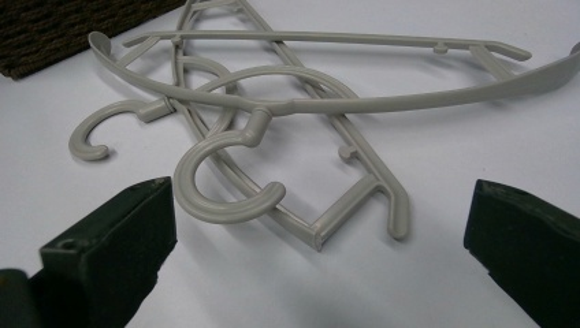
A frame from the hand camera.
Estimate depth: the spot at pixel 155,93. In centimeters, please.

25.7

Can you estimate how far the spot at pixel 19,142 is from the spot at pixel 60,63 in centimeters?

12.0

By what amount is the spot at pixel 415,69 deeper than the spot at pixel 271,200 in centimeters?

9.1

